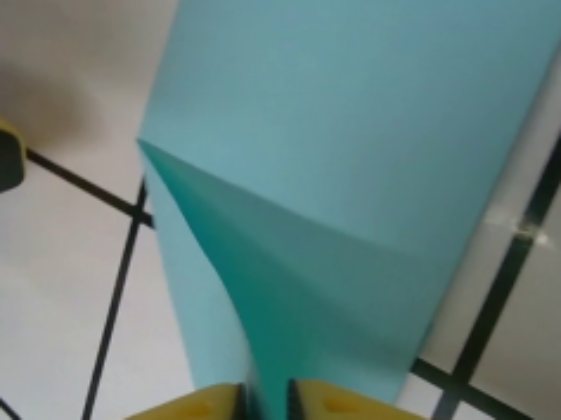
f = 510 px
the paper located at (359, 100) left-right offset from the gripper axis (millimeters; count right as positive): 21
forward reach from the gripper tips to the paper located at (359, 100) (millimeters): 48
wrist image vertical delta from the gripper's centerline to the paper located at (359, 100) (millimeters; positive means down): -45
